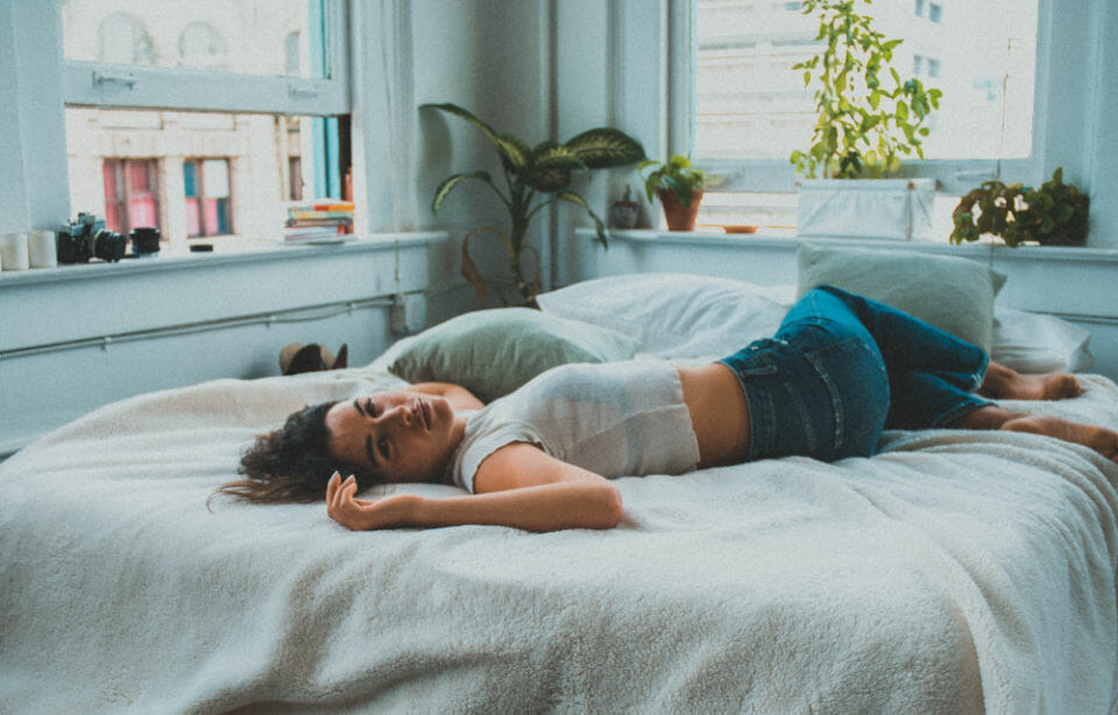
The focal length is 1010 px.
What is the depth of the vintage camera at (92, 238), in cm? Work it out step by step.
Endpoints: (56, 240), (127, 240)
True size ≈ 18.2 cm
Apparent size = 127 − 56 = 71 px
Distance = focal length × true size ÷ apparent size = 1010 × 18.2 ÷ 71 = 258.9 cm
